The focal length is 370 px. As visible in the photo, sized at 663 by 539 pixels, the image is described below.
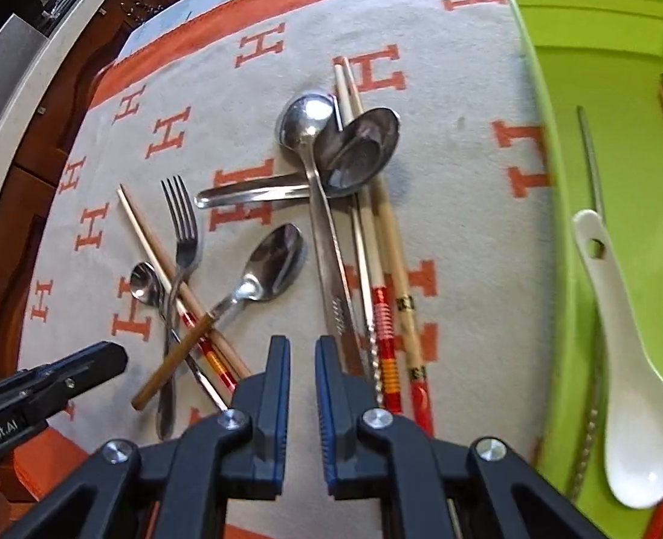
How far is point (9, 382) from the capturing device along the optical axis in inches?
5.65

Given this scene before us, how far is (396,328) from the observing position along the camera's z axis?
0.525 feet

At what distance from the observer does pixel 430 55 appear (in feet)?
0.640

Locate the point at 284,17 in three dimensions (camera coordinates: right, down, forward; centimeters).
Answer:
(-3.6, -21.8, 26.5)

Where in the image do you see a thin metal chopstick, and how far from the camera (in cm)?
(593, 172), 13.9 cm

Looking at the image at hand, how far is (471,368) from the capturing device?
0.143 m

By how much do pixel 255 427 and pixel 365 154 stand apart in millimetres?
131

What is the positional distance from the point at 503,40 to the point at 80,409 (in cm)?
39.8

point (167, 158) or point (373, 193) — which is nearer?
point (373, 193)

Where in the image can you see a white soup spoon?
(626,378)

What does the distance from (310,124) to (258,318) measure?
11.3 cm

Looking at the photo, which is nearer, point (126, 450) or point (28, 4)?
point (126, 450)

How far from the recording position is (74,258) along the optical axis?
28.4cm

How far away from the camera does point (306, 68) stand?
23.2cm

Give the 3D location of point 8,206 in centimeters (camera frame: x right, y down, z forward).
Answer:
(-43.0, -7.9, 34.7)

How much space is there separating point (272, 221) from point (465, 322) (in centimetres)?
11.6

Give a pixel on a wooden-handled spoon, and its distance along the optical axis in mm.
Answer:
(266, 265), 187 mm

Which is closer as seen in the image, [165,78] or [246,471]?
[246,471]

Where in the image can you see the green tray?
(620, 32)

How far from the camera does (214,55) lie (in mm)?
287

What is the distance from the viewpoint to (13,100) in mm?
330
